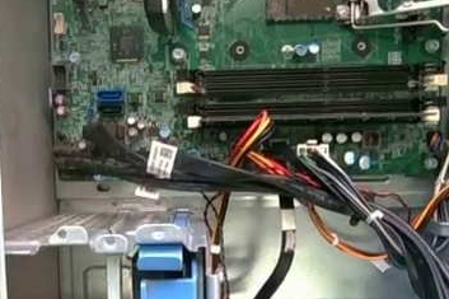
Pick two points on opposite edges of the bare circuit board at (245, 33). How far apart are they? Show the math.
True span ≈ 24.1 cm
Endpoints: (52, 33), (440, 33)
Span in pixels = 440 - 52 = 388 px
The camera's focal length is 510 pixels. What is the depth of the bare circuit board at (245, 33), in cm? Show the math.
Distance = focal length · true span / span in pixels = 510 · 24.1 / 388 = 31.7 cm
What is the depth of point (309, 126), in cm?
31.6
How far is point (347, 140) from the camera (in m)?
0.315
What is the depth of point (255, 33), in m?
0.315
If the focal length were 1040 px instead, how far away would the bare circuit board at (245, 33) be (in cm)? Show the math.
Distance = focal length · true span / span in pixels = 1040 · 24.1 / 388 = 64.6 cm
